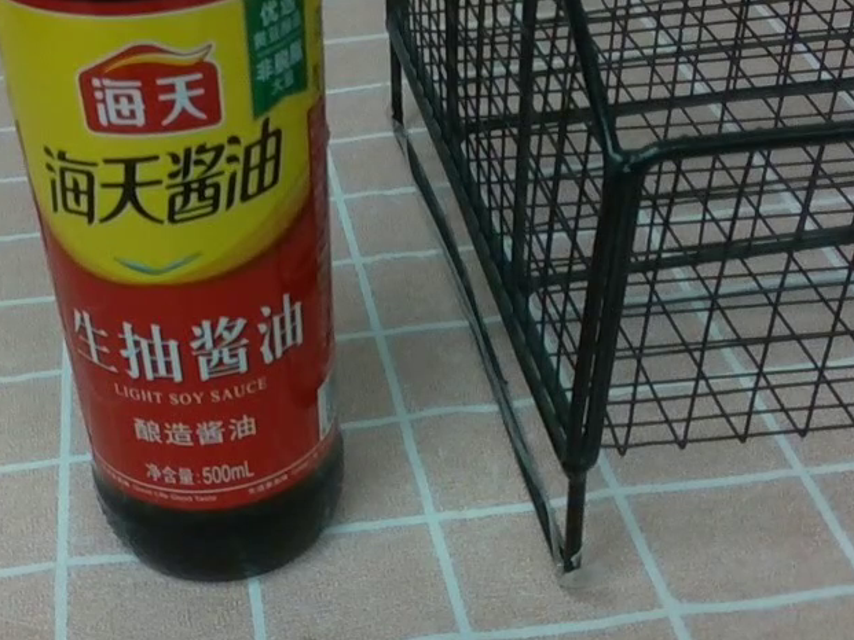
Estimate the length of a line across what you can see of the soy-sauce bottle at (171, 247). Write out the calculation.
Real size ≈ 5.8 cm
Endpoints: (45, 253), (327, 240)
Size in pixels = √((327 - 45)² + (253 - 240)²) = 282 px
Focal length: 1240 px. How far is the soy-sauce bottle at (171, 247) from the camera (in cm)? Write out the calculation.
Depth = focal length × real size / size in pixels = 1240 × 5.8 / 282 = 25.5 cm
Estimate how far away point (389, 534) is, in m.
0.319
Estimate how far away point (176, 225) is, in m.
0.231
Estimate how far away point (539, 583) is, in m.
0.304
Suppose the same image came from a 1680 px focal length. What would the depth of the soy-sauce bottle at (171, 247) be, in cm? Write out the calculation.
Depth = focal length × real size / size in pixels = 1680 × 5.8 / 282 = 34.6 cm
